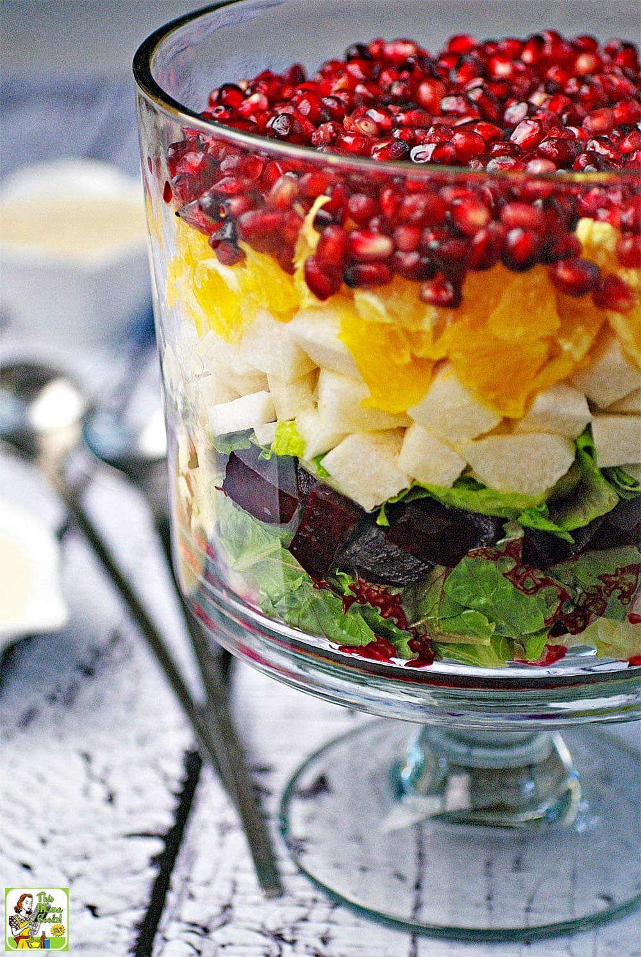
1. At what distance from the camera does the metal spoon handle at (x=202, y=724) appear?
Roughly 24.5 inches.
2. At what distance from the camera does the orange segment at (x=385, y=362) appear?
Roughly 16.8 inches.
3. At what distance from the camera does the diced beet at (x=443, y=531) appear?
Roughly 17.5 inches.
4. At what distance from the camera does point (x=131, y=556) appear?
Roughly 29.4 inches.
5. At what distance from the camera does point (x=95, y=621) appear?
Roughly 27.6 inches.
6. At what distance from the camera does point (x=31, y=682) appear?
Roughly 25.9 inches.
